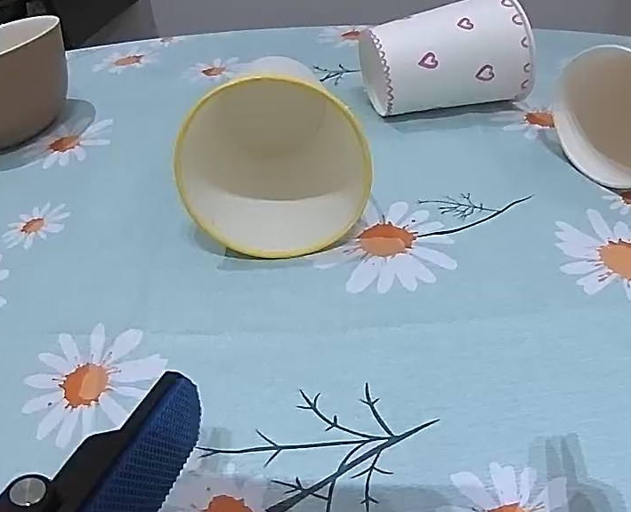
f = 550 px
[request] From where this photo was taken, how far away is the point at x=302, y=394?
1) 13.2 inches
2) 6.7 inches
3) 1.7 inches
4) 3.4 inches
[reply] 2) 6.7 inches
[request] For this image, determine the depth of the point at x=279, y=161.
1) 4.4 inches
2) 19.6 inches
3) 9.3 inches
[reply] 3) 9.3 inches
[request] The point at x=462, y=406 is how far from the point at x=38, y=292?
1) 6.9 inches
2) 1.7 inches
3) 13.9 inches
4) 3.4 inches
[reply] 1) 6.9 inches
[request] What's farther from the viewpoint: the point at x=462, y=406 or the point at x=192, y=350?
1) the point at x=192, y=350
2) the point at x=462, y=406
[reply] 1) the point at x=192, y=350
